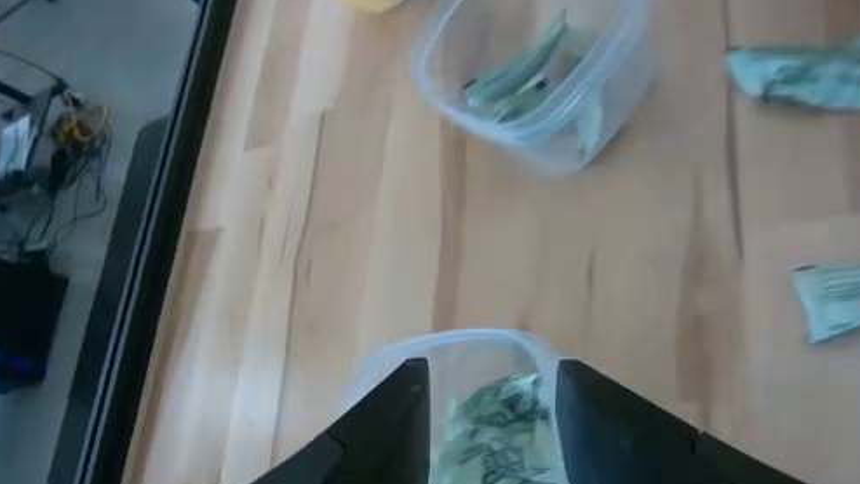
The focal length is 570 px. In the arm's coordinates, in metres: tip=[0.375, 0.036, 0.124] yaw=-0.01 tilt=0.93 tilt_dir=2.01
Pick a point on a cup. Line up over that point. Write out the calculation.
Cup: pixel (474, 359)
Spot straight below the gripper: (638, 462)
Offset right in the picture ≈ -0.061 m
Offset up in the picture ≈ 0.048 m
Picture right, in the arm's axes = (cos(yaw), sin(yaw)) = (cos(-0.01), sin(-0.01)) = (1.000, -0.010)
Picture up, in the arm's axes = (-sin(yaw), cos(yaw)) = (0.010, 1.000)
Move = offset right · picture right + offset up · picture up = -0.061 · (1.000, -0.010) + 0.048 · (0.010, 1.000) = (-0.061, 0.049) m
Goal = tip + move = (0.375, 0.036) + (-0.061, 0.049) = (0.314, 0.085) m
Length of the move = √((-0.061)² + 0.049²) = 0.078 m
Lined up before moving (within 0.02 m)? 0.078 ≥ 0.02, so no
